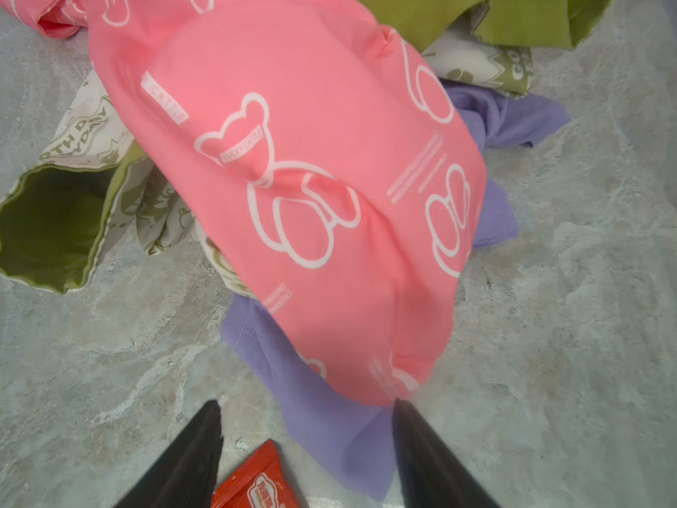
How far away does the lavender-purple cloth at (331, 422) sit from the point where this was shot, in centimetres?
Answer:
15.9 centimetres.
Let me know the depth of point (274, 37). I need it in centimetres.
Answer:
9.6 centimetres.
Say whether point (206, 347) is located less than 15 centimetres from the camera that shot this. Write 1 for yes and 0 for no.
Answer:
0
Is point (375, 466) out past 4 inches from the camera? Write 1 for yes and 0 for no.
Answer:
1
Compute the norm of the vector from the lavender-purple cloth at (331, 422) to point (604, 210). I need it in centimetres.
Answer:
25.1 centimetres.
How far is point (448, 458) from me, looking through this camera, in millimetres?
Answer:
74 millimetres.
